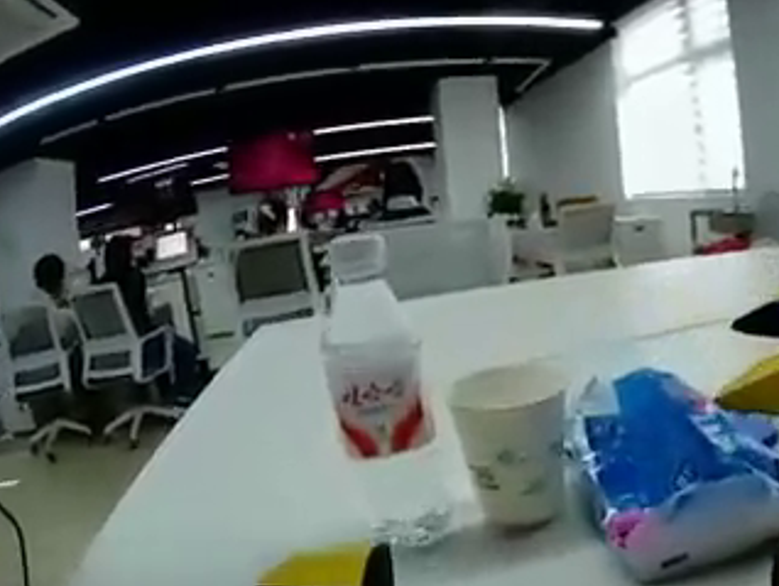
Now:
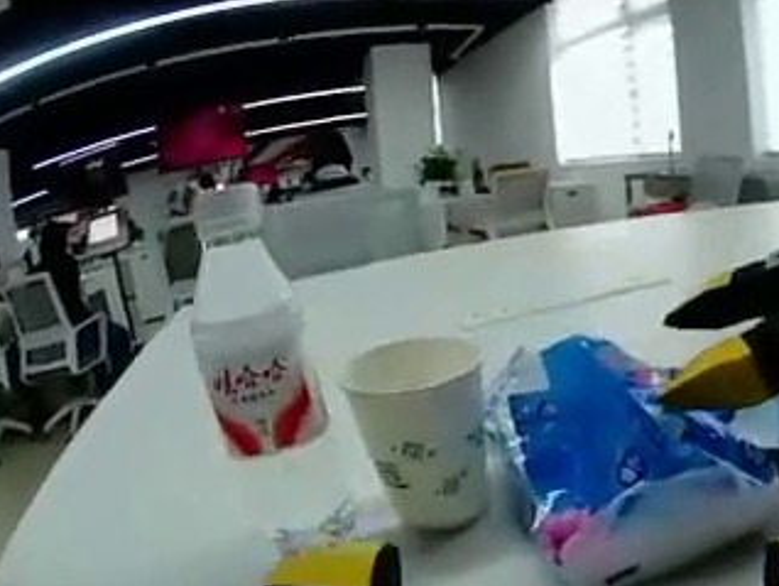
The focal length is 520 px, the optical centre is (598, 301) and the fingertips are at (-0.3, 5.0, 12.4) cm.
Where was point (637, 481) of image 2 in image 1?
[689, 484]
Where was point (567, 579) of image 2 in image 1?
[628, 563]
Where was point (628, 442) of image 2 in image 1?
[684, 454]
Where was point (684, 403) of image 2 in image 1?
[738, 409]
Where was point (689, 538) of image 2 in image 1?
[730, 533]
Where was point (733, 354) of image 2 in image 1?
out of view
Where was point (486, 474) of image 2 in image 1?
[563, 482]
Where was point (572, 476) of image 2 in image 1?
[636, 483]
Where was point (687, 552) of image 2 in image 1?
[729, 545]
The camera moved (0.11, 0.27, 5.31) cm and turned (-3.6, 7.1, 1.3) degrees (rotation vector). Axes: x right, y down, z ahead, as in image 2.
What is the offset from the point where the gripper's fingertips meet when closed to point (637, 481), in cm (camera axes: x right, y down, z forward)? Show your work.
Match in image 1: (689, 484)
Lens distortion: too large to triangulate
Estimated depth: about 20.1 cm
Right of the camera: about 1.6 cm
Down from the camera: about 7.3 cm
Offset = (right, down, depth) - fingertips = (1.6, 7.3, 20.1) - (-0.3, 5.0, 12.4) = (1.9, 2.3, 7.7) cm
Between the fingers? no
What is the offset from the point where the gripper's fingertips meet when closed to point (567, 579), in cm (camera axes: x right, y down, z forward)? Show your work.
Match in image 1: (628, 563)
Lens distortion: significant, but it mostly cancels in the depth
Corrected for the turn = (628, 563) rotated by (3.6, -7.1, -1.3) degrees = (569, 523)
Shift in y = 523 - 579 = -56 px
Pixels from centre = 523 - 301 = 222 px
Depth = (focal length * move down - pixels from centre * move ahead) / shift = (520 * 0.27 - 222 * 5.31) / (-56) = (140.4 - 1178.82) / (-56) = -1038.42 / (-56) = 18.5 cm
Right of the camera: about -1.2 cm
Down from the camera: about 11.0 cm
Offset = (right, down, depth) - fingertips = (-1.2, 11.0, 18.5) - (-0.3, 5.0, 12.4) = (-0.9, 6.0, 6.1) cm
Between the fingers? no
